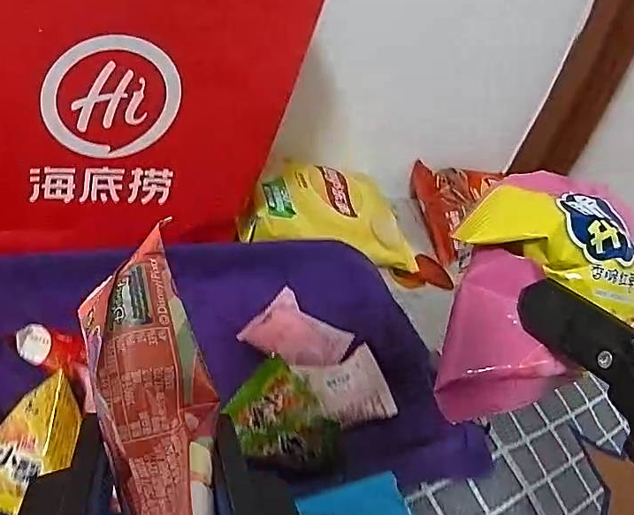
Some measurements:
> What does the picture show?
A gripper is holding a snack packet above a tray of small wrapped snacks, with more snack bags and a large bag printed with "Hi" around it.
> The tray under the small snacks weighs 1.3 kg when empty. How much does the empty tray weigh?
1.3 kg
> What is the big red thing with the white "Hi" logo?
A bag
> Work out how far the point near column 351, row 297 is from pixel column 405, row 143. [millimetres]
237 millimeters.
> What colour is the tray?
Purple
